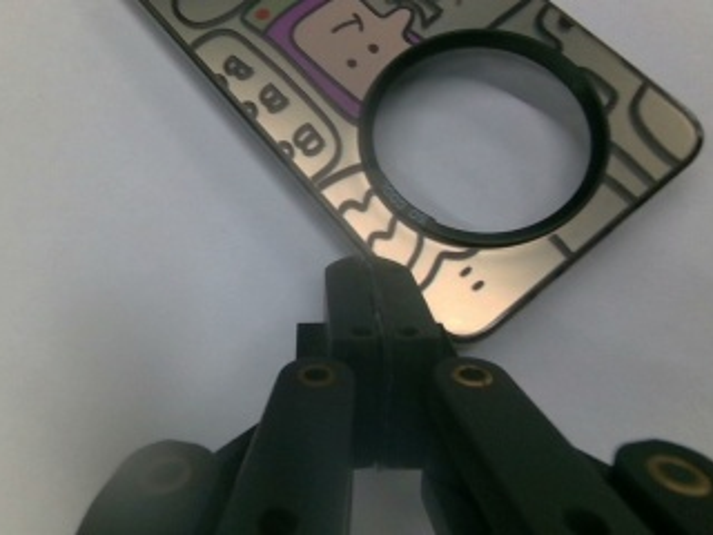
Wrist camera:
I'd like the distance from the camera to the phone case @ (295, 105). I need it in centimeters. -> 10.7
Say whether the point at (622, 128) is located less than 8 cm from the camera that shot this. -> no
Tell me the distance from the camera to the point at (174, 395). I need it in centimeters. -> 11.0
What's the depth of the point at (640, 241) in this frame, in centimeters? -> 11.6
